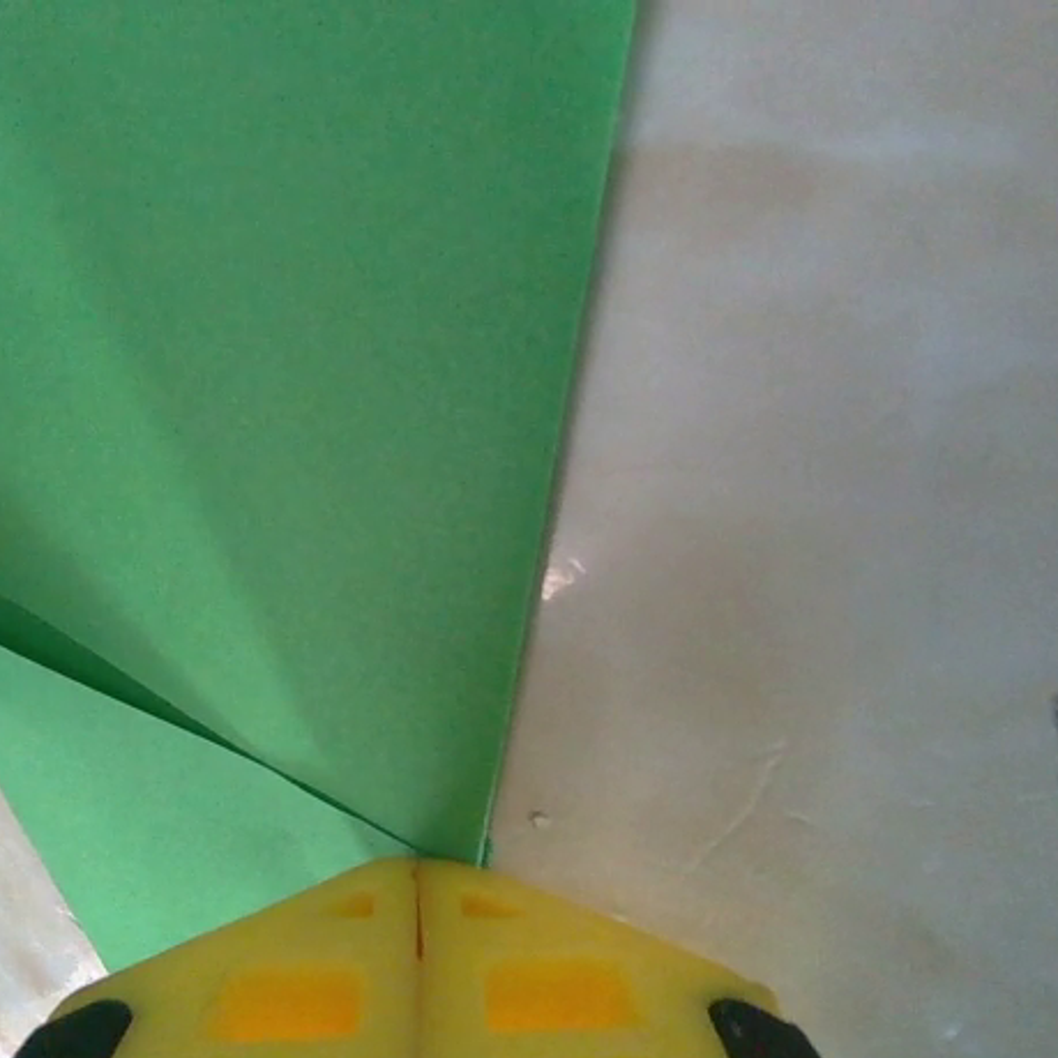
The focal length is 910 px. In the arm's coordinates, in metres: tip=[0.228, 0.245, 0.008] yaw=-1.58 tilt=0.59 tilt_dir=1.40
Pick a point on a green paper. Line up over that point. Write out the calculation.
Green paper: at (217, 277)
Going straight down, the gripper lands at: (421, 900)
Gap right in the image: about -0.021 m
Gap up in the image: about 0.062 m
Image right, in the arm's axes = (cos(yaw), sin(yaw)) = (cos(-1.58), sin(-1.58)) = (-0.009, -1.000)
Image up, in the arm's axes = (-sin(yaw), cos(yaw)) = (1.000, -0.009)
Move = gap right * image right + gap up * image up = -0.021 * (-0.009, -1.000) + 0.062 * (1.000, -0.009) = (0.062, 0.020) m
New position = tip + move = (0.228, 0.245) + (0.062, 0.020) = (0.290, 0.265) m
Length of the move = sqrt(0.062^2 + 0.020^2) = 0.065 m
Lined up to begin with (within 0.02 m)? 0.065 >= 0.02, so no
